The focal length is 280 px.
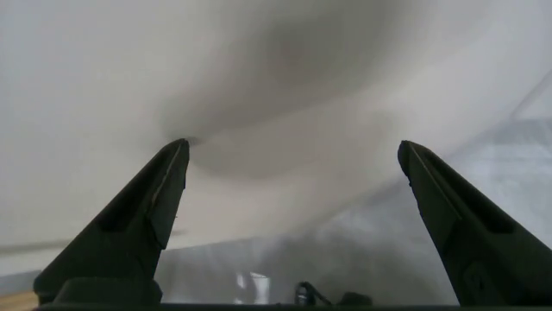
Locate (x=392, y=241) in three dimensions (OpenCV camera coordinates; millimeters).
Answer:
(265, 195, 636)

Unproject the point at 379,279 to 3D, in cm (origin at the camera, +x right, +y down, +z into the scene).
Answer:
(24.0, 28.3, 64.0)

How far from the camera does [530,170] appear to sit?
536 millimetres

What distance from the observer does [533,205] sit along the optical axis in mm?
529

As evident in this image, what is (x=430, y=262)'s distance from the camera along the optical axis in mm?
593

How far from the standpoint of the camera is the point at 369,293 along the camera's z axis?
2.099ft

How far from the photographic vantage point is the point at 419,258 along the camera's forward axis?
1.992 ft

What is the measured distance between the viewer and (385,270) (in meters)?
0.637

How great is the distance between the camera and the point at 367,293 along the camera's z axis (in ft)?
2.103

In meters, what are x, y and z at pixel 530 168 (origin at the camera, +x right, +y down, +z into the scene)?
(0.493, 0.025, 0.536)

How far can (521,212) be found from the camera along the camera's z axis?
537 mm

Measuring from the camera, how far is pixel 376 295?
633 millimetres
